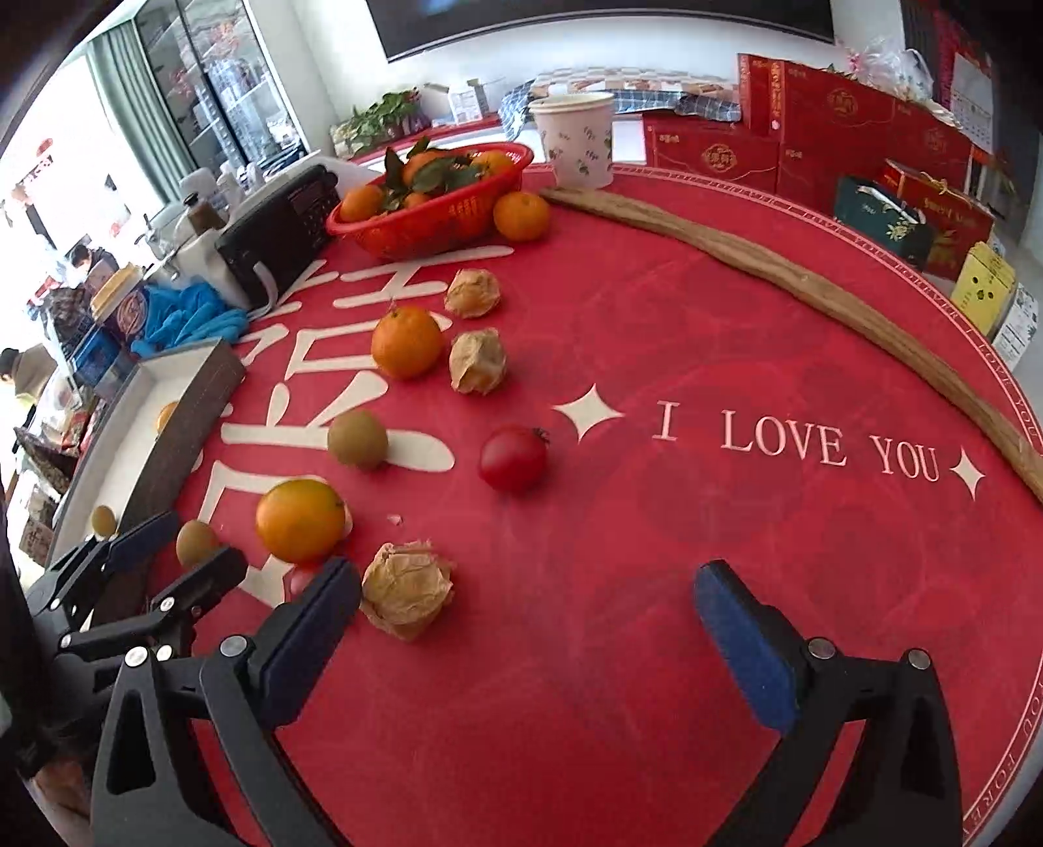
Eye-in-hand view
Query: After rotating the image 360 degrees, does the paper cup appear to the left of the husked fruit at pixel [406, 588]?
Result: no
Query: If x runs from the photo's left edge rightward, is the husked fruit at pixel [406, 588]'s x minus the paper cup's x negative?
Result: yes
